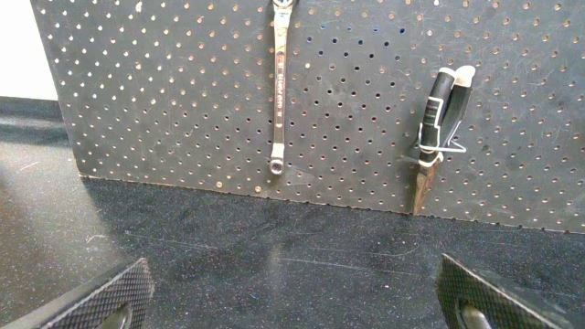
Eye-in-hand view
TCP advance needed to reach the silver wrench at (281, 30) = 25.0 cm
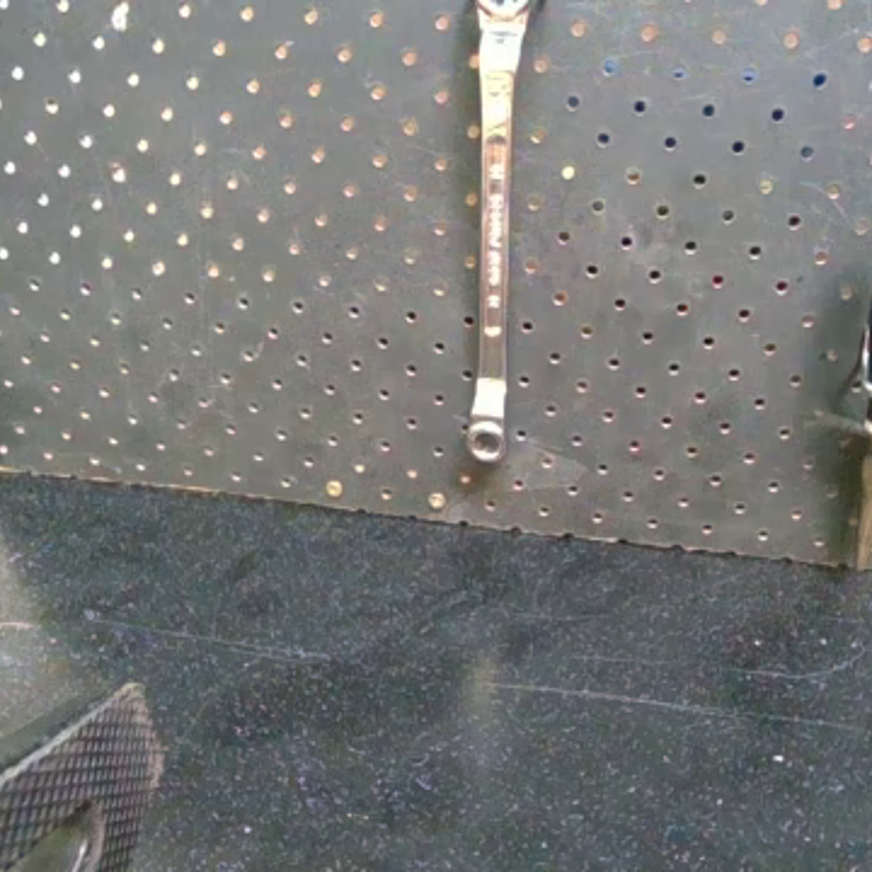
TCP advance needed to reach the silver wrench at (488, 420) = 24.0 cm
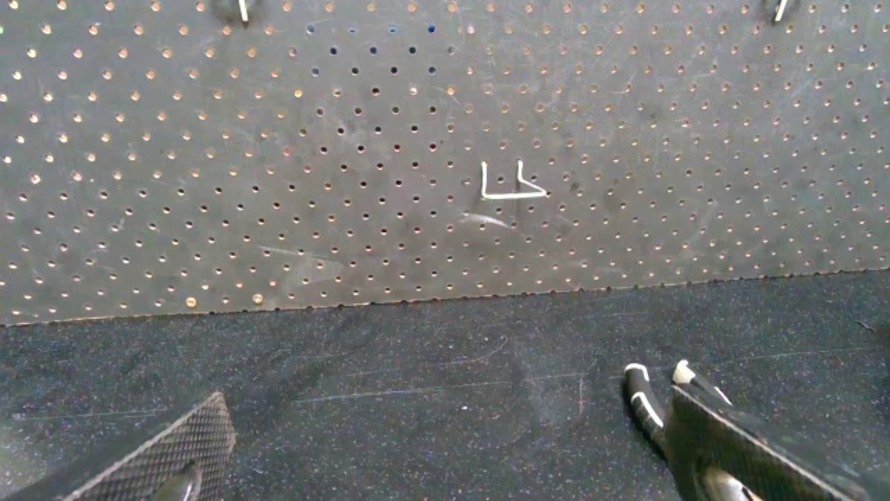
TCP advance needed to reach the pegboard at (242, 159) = 23.1 cm
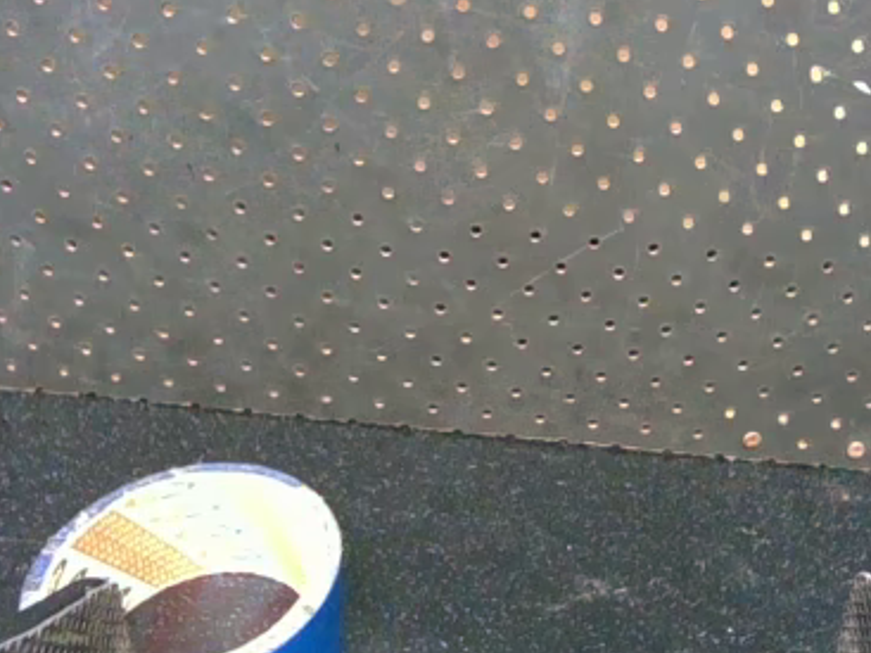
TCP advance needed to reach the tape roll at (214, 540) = 14.0 cm
